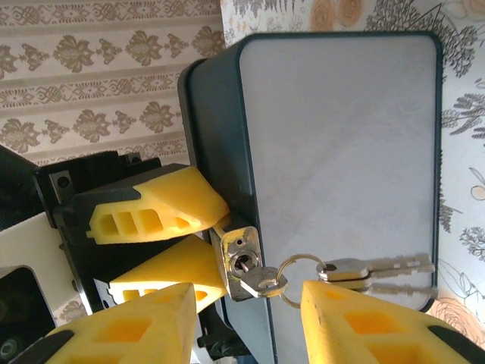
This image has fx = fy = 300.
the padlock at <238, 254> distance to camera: 11.3 centimeters
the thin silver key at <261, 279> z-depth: 10.5 centimeters
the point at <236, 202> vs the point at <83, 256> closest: The point at <236, 202>
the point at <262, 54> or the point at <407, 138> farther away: The point at <407, 138>
